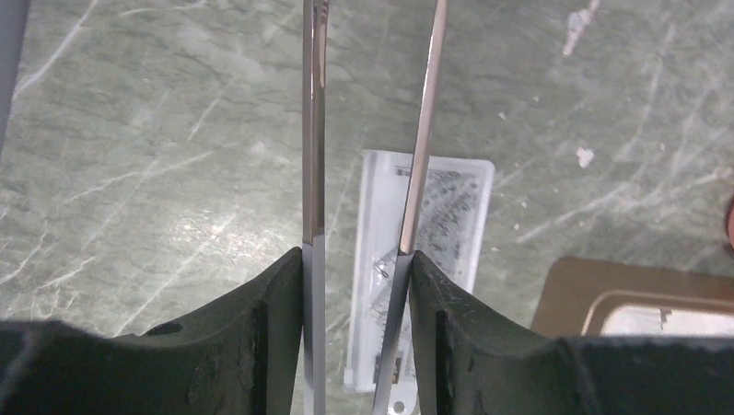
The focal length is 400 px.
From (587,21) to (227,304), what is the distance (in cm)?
24.9

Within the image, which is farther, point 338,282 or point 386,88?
point 338,282

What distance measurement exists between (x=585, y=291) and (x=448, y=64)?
160 mm

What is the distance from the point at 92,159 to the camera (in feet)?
0.762

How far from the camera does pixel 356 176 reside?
0.807 ft

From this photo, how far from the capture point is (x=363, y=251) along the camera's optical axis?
25.8 centimetres

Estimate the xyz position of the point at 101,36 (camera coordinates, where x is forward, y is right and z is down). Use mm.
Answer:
(214, -142, -92)

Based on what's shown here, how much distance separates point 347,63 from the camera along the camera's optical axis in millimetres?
226

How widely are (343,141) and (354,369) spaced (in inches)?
6.38

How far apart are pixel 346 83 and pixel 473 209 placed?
0.111 metres

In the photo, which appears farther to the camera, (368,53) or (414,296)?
(368,53)

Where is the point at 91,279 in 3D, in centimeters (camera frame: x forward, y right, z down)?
(25.4, -17.5, 4.6)

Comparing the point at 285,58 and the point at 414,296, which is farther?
the point at 285,58

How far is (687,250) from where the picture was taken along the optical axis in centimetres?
27.9

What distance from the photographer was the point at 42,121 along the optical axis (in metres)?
0.225

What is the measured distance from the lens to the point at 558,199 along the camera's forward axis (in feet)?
0.853

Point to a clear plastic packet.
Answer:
[446, 215]

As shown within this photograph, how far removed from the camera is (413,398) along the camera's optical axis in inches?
11.57
